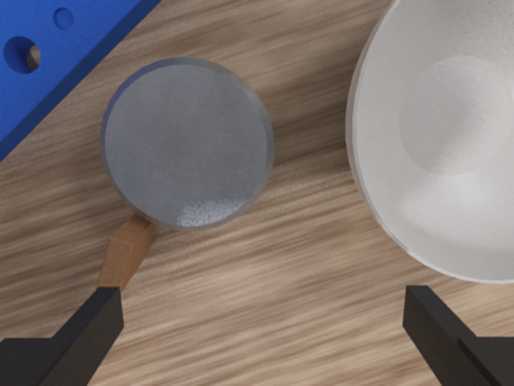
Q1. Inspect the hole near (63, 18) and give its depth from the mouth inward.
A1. 0.3 cm

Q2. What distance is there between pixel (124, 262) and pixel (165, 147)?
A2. 5.7 cm

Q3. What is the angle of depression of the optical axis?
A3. 77°

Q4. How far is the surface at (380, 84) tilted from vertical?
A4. 56°

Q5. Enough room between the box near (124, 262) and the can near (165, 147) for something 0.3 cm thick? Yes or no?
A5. Yes

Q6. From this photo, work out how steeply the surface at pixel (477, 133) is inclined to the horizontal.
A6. 0°

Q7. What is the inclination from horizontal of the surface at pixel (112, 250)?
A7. 0°

